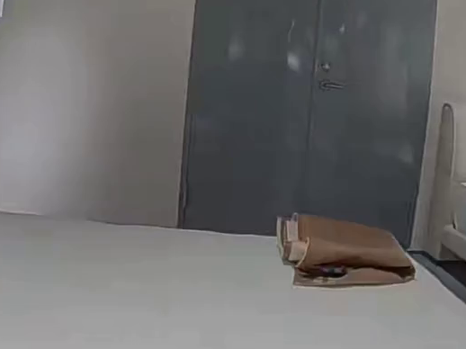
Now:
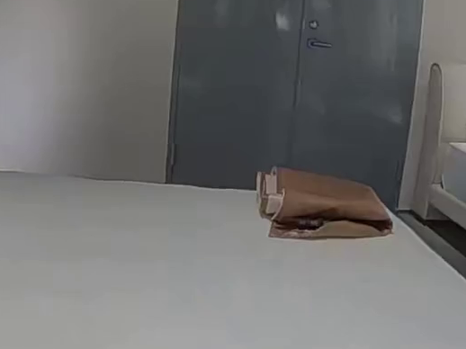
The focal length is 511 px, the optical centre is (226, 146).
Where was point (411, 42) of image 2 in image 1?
[422, 83]
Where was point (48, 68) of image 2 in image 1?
[60, 108]
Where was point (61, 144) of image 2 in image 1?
[73, 184]
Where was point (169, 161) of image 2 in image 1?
[182, 203]
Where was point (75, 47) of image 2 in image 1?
[87, 87]
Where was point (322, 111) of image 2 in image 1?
[334, 152]
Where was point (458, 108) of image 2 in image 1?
out of view
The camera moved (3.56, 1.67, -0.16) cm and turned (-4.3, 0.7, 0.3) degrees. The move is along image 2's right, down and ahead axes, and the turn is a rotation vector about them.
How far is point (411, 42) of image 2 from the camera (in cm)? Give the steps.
Match in image 1: (422, 83)
Lens distortion: too large to triangulate
Depth by eye ≈ 292.4 cm
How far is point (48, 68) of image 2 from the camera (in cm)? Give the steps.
Match in image 1: (60, 108)
Lens distortion: too large to triangulate
Depth by eye ≈ 282.4 cm
